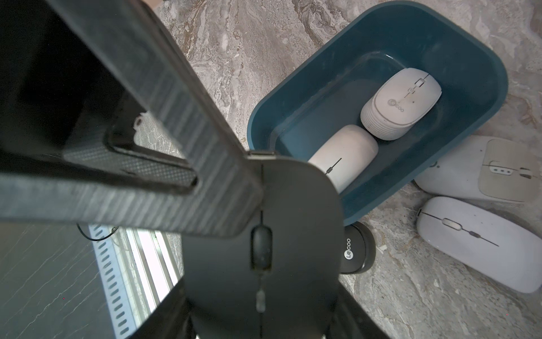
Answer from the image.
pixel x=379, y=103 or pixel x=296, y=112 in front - pixel x=379, y=103
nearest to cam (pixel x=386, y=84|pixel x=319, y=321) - pixel x=319, y=321
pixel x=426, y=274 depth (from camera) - 8.6 in
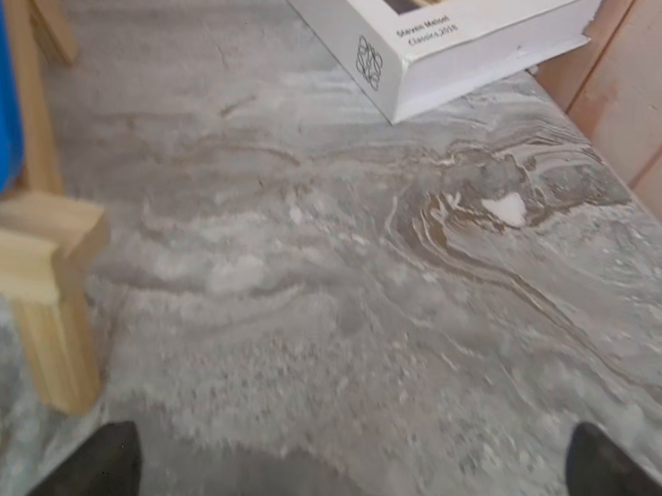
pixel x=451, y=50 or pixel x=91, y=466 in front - pixel x=91, y=466
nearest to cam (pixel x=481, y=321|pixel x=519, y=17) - pixel x=481, y=321
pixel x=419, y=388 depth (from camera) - 7.8 in
